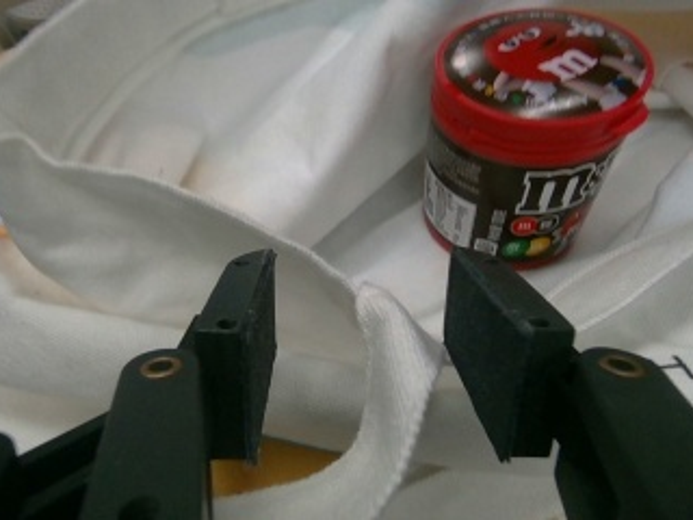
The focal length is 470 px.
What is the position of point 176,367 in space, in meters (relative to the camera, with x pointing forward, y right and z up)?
(0.065, -0.024, -0.015)

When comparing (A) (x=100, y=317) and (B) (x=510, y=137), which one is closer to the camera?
(A) (x=100, y=317)

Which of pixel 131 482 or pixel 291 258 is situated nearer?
pixel 131 482

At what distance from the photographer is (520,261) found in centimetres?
18.3

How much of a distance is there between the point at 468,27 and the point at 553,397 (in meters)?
0.135

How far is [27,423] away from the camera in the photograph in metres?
0.129

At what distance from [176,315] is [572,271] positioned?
14.6cm

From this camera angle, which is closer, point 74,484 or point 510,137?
point 74,484

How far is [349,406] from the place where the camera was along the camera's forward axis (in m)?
0.104

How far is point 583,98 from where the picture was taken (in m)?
0.136

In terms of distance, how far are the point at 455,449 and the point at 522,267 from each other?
0.318 ft

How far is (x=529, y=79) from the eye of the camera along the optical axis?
0.464 feet

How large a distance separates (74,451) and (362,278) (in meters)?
0.139

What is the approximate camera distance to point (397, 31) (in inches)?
6.58

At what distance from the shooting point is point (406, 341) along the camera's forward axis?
85 millimetres

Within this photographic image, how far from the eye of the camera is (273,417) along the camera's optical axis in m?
0.110

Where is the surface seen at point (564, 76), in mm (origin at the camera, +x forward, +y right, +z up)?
(141, 63, 53)
